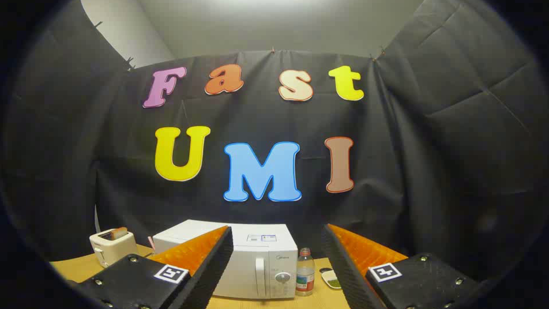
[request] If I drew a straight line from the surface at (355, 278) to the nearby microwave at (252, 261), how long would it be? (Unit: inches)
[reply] ~15.3 inches
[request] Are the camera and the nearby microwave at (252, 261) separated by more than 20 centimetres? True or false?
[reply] True.
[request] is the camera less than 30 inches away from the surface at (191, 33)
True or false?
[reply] False.
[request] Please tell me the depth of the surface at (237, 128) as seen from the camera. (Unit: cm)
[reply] The camera is 86.5 centimetres from the surface at (237, 128).
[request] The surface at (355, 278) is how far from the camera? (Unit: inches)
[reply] Its depth is about 2.8 inches.
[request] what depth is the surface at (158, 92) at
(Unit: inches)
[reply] Looks like 35.7 inches.
